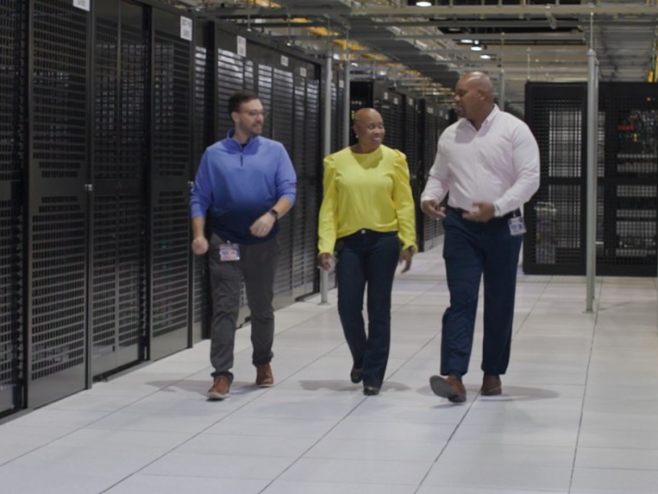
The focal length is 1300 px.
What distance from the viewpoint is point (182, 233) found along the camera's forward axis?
320 inches

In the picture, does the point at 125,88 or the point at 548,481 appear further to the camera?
the point at 125,88

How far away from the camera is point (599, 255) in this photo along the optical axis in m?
14.2

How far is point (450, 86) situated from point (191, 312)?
1217 cm

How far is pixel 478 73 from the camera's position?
6420 mm

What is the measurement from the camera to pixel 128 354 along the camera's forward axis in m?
7.26

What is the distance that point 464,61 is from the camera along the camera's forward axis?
1606 centimetres

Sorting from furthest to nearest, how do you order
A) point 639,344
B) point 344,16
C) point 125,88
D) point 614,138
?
point 614,138
point 344,16
point 639,344
point 125,88

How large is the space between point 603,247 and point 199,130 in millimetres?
6877

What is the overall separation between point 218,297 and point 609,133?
8.55m

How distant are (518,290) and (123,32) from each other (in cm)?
649

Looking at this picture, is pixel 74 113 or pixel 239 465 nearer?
pixel 239 465

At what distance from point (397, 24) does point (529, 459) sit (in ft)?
23.3

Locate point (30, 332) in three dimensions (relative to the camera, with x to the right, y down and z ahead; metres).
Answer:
(-1.35, 0.39, 5.88)

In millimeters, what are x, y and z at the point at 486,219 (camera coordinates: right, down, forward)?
(736, -127, 6091)

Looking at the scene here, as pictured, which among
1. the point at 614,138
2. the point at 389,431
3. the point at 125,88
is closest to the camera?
the point at 389,431

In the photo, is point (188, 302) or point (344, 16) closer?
point (188, 302)

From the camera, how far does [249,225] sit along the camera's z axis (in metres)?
6.42

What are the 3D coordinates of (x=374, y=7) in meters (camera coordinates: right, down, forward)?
(0.39, -2.03, 11.05)

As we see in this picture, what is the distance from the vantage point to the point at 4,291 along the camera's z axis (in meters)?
5.67

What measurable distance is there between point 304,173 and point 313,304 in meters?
1.17

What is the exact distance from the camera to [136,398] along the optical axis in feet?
20.9

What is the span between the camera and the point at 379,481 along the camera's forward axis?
4.61m
